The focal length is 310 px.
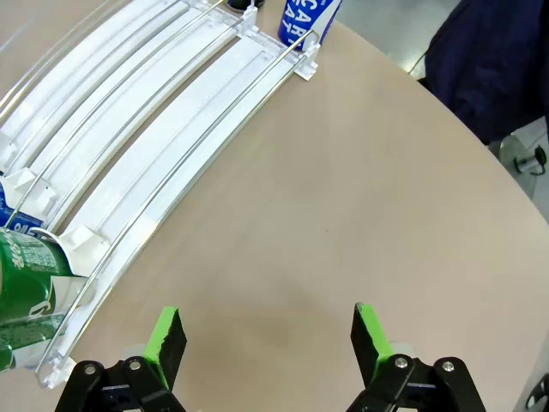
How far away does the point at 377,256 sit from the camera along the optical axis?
0.884 ft

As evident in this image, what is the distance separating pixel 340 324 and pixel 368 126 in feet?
0.625

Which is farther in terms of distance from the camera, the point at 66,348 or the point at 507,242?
the point at 507,242

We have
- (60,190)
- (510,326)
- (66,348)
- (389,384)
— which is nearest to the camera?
(389,384)

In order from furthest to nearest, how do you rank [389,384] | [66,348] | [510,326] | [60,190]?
[510,326] → [60,190] → [66,348] → [389,384]

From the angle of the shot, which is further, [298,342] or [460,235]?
[460,235]

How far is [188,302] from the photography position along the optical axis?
235mm

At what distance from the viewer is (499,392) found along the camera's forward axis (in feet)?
0.876

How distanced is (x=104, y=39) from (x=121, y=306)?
0.887ft

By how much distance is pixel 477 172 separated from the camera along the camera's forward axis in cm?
31.3

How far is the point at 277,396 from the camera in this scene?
0.231m

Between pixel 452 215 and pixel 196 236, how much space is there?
0.257 m

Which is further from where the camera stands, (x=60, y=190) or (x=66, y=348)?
(x=60, y=190)

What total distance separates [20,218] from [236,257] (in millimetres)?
177

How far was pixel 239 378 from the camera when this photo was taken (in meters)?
0.230

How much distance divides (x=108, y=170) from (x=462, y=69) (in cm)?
64.7

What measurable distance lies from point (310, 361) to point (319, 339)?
21mm

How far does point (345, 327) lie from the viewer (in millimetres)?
253

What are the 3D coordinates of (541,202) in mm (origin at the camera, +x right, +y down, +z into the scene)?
(1401, -63, 1205)

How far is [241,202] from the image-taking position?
258 millimetres

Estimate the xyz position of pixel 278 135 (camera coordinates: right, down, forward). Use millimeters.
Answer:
(3, -71, 276)

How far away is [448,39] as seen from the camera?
508mm

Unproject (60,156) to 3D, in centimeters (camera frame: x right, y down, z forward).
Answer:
(-19.4, -5.2, 23.1)
